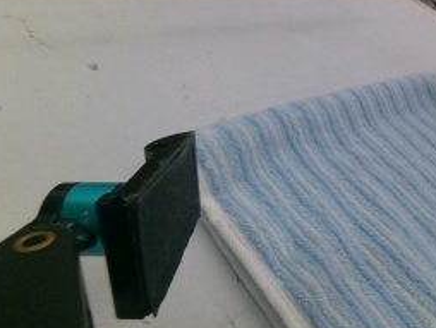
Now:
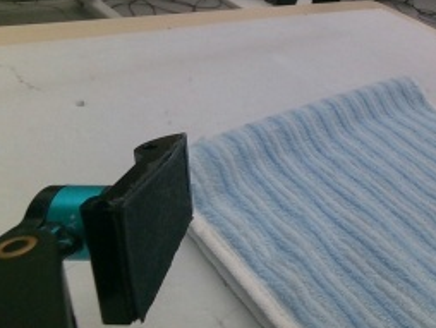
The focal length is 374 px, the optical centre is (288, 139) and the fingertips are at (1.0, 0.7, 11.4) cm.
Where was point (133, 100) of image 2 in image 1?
[148, 69]
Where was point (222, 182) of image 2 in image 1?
[241, 169]
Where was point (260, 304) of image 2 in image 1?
[275, 307]
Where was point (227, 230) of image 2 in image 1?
[244, 223]
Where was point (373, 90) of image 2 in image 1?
[399, 84]
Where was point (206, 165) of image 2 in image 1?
[226, 149]
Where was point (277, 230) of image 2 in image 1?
[296, 227]
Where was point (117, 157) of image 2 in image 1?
[131, 129]
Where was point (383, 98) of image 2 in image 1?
[408, 94]
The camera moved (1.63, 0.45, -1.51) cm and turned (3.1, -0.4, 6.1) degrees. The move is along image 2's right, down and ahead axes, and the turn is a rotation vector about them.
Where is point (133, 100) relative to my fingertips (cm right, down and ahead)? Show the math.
Same point in image 1: (148, 69)
Lens distortion: small, but there's too little parallax to triangulate reliably
Estimated depth ≈ 26.2 cm
Right of the camera = (x − centre x) × depth ÷ focal length = (133 − 288) × 26.2 ÷ 374 = -10.9 cm
Down from the camera = (y − centre y) × depth ÷ focal length = (100 − 139) × 26.2 ÷ 374 = -2.7 cm
From the fingertips = (right, down, depth) − fingertips = (-10.9, -2.7, 26.2) − (1.0, 0.7, 11.4) = (-11.9, -3.4, 14.8) cm
Between the fingers? no
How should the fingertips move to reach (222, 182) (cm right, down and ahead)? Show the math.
Same point in image 1: (241, 169)
Lens distortion: small
With the camera's turn undone = (241, 169) rotated by (-3.1, 0.4, -6.1) degrees = (248, 194)
Shift in x = 248 − 222 = 26 px
Pixels from centre = 248 − 288 = -40 px
Depth = (focal length × move right − pixels from centre × move ahead) ÷ shift = (374 × 1.63 − (-40) × (-1.51)) ÷ 26 = (609.62 − 60.4) ÷ 26 = 549.22 ÷ 26 = 21.1 cm
Right of the camera = (x − centre x) × depth ÷ focal length = (222 − 288) × 21.1 ÷ 374 = -3.7 cm
Down from the camera = (y − centre y) × depth ÷ focal length = (182 − 139) × 21.1 ÷ 374 = 2.4 cm
From the fingertips = (right, down, depth) − fingertips = (-3.7, 2.4, 21.1) − (1.0, 0.7, 11.4) = (-4.7, 1.7, 9.7) cm
Between the fingers? no
